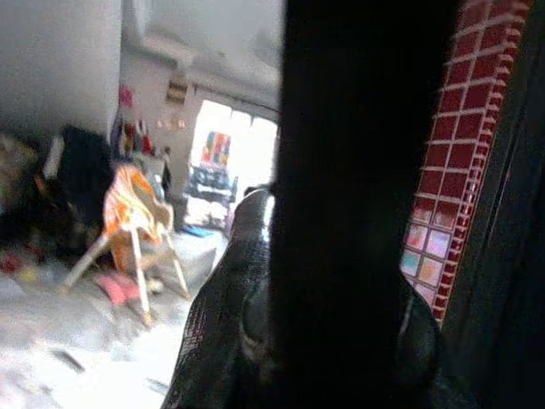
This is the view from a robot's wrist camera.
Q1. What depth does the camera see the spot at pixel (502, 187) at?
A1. I'd say 58.6 centimetres.

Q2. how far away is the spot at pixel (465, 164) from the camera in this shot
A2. Roughly 63.4 centimetres.

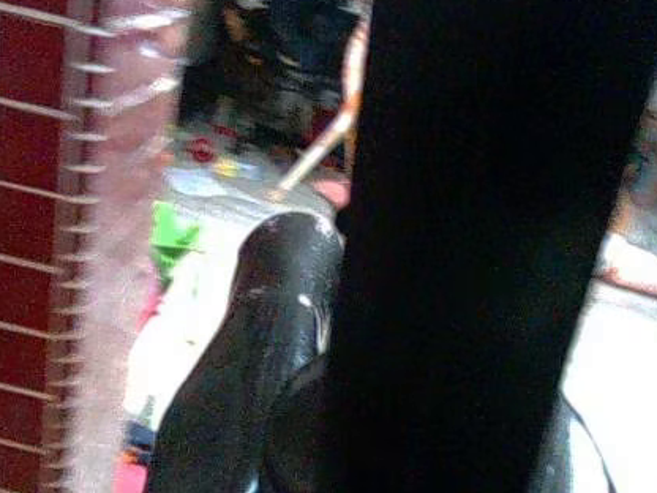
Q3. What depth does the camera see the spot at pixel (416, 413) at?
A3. I'd say 5.2 centimetres.

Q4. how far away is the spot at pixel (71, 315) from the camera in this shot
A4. Roughly 40.5 centimetres.

